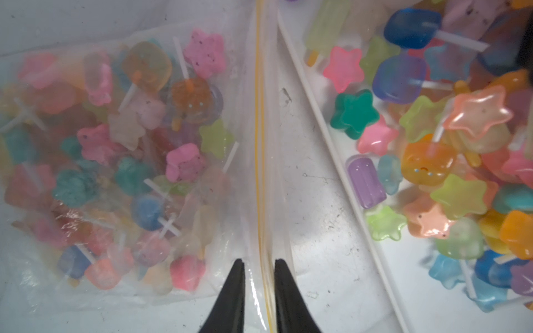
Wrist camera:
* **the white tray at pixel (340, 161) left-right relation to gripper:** right
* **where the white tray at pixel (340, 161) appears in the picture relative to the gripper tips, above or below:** above
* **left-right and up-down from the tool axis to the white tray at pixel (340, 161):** right: 4.6 cm, up: 3.9 cm
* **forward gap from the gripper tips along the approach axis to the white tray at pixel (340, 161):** 3.7 cm
